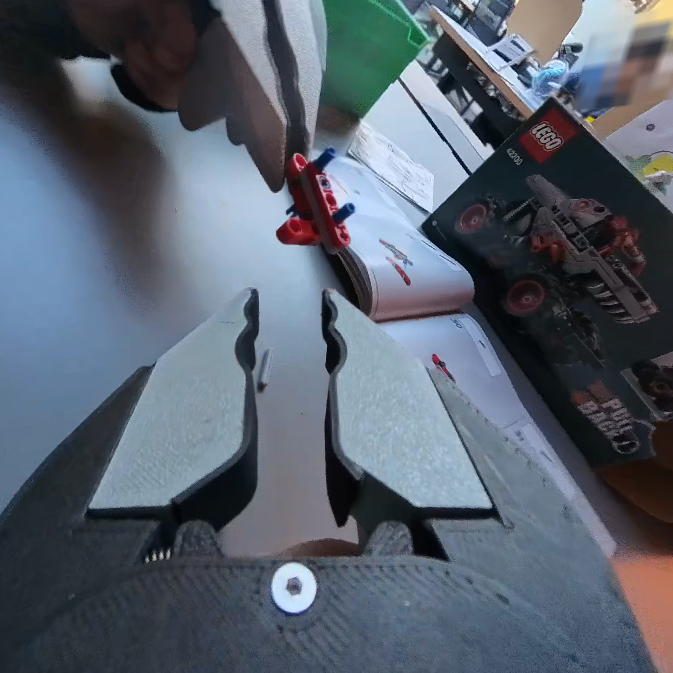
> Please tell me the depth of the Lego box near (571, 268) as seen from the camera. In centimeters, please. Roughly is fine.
~32 centimeters
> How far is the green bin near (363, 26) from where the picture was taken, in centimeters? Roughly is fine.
~36 centimeters
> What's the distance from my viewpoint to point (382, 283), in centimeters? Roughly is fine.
~26 centimeters
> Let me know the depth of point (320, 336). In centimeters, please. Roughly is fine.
~23 centimeters
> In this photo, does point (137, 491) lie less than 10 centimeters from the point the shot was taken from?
yes
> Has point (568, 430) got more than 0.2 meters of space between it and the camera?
yes
